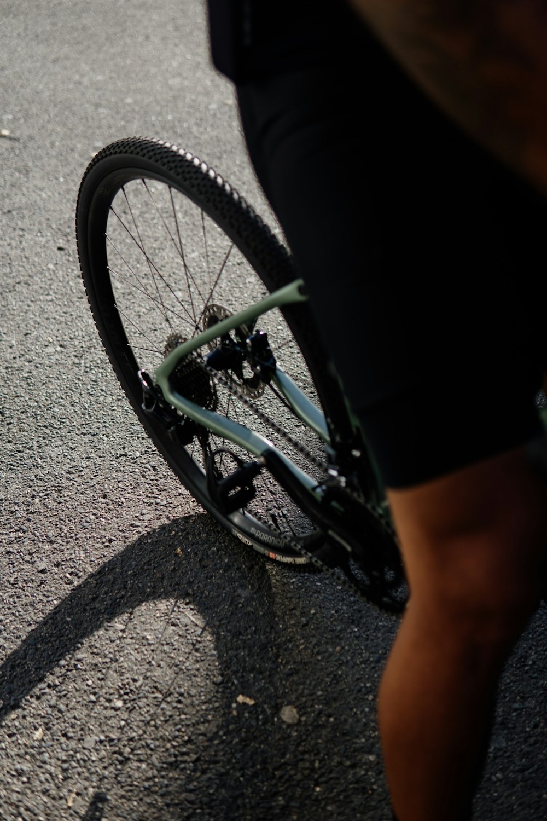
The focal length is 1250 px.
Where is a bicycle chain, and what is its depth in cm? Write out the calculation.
Location: (315, 463)
Edges: (195, 354), (389, 613)
Size in pixels = sqrt((389 - 195)**2 + (613 - 354)**2) = 324 px
True size ~ 44.5 cm
Distance = focal length * true size / size in pixels = 1250 * 44.5 / 324 = 171.7 cm
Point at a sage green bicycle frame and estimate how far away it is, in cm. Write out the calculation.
Location: (278, 379)
Edges: (214, 325), (309, 489)
Size in pixels = sqrt((309 - 214)**2 + (489 - 325)**2) = 190 px
True size ~ 26.0 cm
Distance = focal length * true size / size in pixels = 1250 * 26.0 / 190 = 171.1 cm
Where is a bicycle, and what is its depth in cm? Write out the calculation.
Location: (231, 364)
Edges: (106, 147), (384, 610)
Size in pixels = sqrt((384 - 106)**2 + (610 - 147)**2) = 540 px
True size ~ 79.5 cm
Distance = focal length * true size / size in pixels = 1250 * 79.5 / 540 = 184.0 cm
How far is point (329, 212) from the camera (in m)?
1.255
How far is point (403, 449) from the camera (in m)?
1.255
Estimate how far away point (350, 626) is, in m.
1.837
